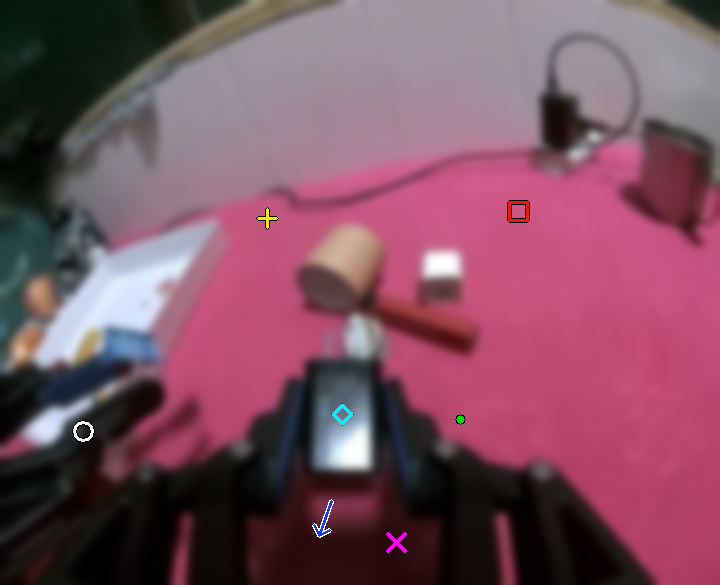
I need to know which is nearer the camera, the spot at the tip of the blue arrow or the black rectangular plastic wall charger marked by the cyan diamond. black rectangular plastic wall charger marked by the cyan diamond
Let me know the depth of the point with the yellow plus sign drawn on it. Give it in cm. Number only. 41.0
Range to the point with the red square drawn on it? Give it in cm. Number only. 28.0
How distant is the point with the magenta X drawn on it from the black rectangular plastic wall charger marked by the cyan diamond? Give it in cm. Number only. 7.9
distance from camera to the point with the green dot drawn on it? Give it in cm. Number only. 15.6
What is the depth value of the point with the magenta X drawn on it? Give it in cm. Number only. 11.6
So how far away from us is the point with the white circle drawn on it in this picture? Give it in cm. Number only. 8.3
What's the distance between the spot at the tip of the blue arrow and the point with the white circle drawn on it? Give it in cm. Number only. 11.9
